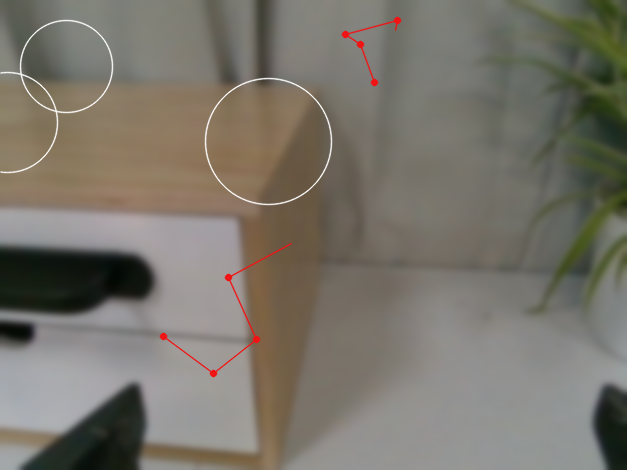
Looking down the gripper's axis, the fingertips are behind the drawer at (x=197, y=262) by 0.18m.
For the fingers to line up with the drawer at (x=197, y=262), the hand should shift 0.07m left.
